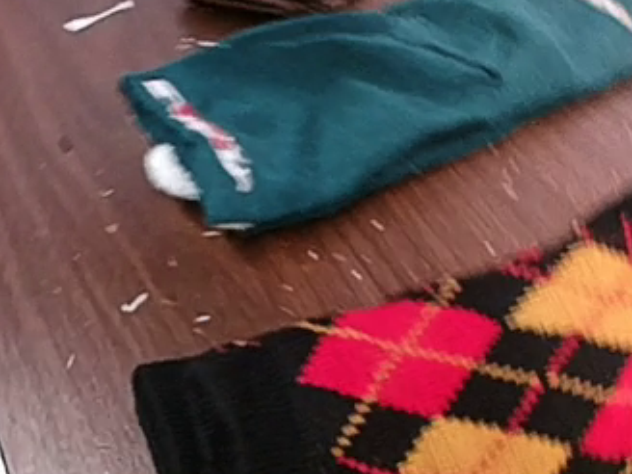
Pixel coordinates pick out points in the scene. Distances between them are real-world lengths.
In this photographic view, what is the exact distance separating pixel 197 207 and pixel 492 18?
0.145 metres

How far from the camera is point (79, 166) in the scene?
22.6cm

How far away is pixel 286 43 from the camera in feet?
0.775

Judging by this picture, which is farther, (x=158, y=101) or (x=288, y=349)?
(x=158, y=101)

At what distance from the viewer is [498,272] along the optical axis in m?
0.177

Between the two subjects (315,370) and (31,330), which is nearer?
(315,370)

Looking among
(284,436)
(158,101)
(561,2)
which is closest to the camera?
(284,436)

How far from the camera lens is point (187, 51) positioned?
0.268 m

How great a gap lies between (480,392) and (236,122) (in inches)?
4.71

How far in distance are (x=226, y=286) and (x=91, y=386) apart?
0.049m

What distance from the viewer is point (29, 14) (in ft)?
0.979

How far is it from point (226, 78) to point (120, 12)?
100mm

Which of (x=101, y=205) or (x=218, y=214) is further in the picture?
(x=101, y=205)

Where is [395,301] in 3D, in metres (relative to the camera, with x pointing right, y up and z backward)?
(0.022, -0.017, -0.177)

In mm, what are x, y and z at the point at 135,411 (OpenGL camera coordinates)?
(-48, -47, -166)

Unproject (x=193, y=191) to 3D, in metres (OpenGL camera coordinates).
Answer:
(-0.037, 0.014, -0.196)

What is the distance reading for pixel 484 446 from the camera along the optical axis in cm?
14.5

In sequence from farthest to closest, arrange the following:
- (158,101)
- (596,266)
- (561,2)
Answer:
(561,2)
(158,101)
(596,266)

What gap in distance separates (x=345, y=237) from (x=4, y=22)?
220 millimetres

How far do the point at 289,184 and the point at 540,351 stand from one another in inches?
3.32

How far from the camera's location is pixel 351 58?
0.234 meters

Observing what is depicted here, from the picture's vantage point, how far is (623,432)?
14.6 centimetres

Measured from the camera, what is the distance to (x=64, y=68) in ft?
0.872
